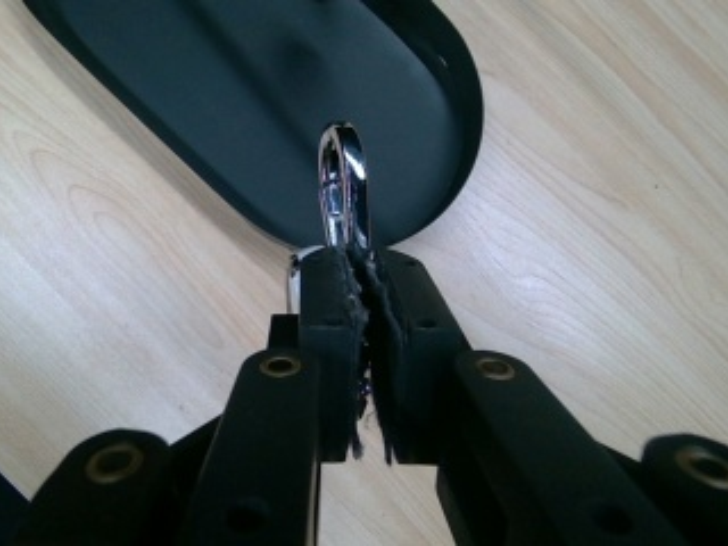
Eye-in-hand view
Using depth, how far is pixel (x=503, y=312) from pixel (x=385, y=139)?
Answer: Estimated: 123 mm.
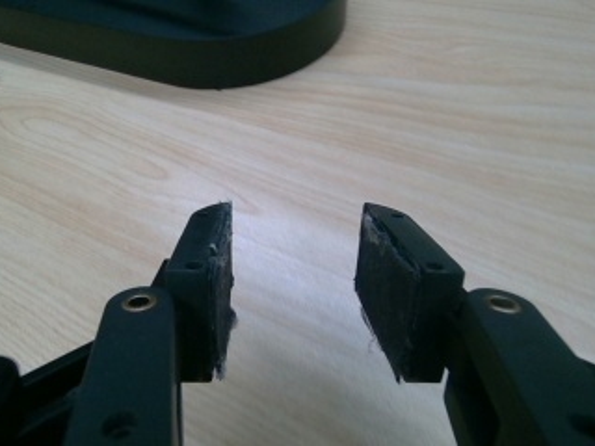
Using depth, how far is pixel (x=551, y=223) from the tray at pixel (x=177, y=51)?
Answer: Estimated: 192 mm.
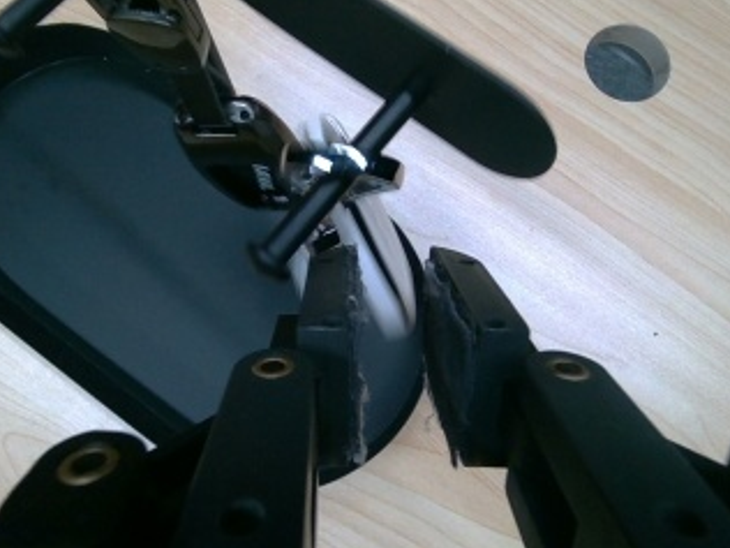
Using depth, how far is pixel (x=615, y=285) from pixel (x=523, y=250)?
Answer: Estimated: 53 mm.
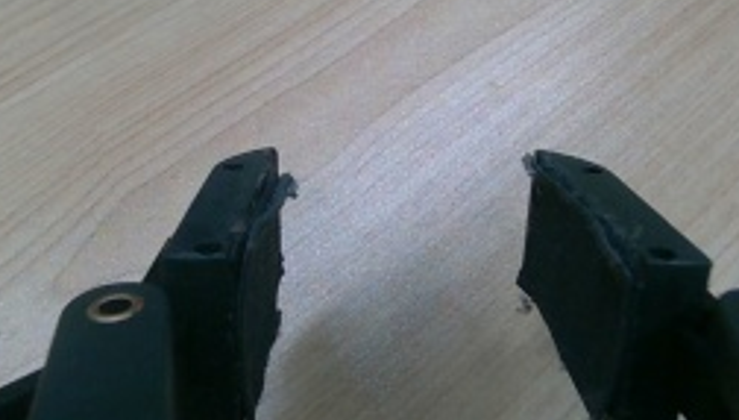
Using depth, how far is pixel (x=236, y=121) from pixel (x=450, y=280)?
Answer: Estimated: 60 mm.
